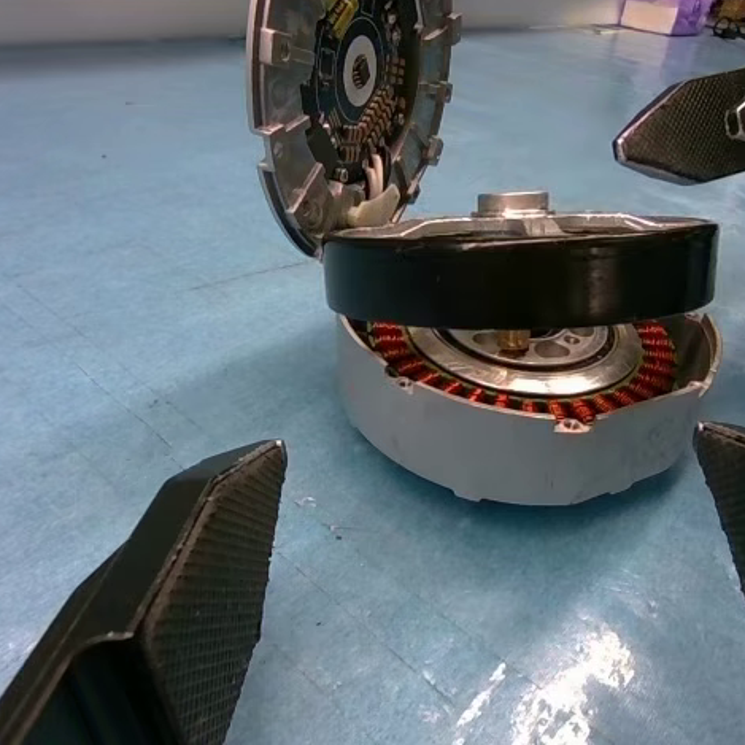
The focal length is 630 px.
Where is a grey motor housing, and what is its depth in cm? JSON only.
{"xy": [526, 450], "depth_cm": 12.2}
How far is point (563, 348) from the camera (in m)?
0.149
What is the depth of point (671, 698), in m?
0.111
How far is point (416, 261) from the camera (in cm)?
11.2
